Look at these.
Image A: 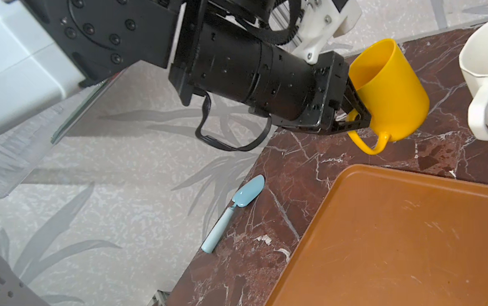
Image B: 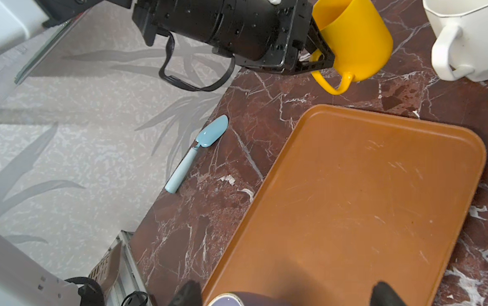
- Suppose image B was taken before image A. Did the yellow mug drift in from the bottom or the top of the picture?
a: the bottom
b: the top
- b
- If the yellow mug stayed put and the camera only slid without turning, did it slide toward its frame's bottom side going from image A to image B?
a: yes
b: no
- a
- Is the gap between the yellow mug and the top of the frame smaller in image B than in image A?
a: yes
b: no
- a
